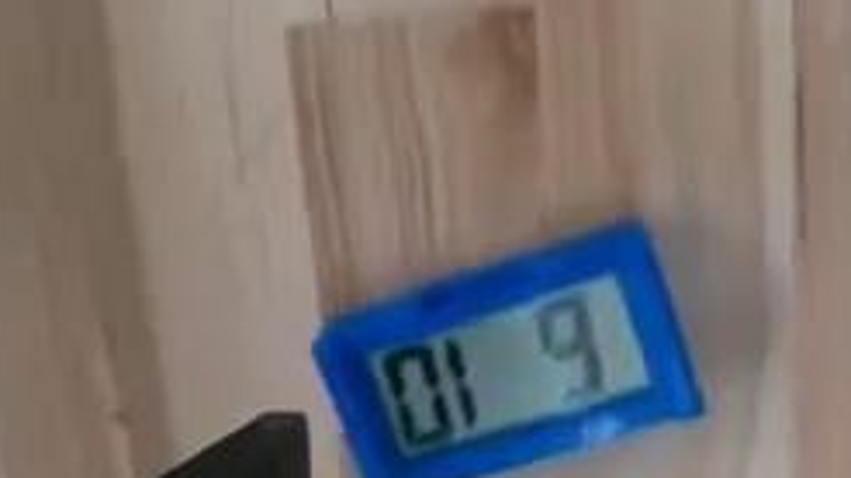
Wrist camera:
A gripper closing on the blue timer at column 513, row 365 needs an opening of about 37 millimetres.
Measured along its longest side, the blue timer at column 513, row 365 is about 63 millimetres.
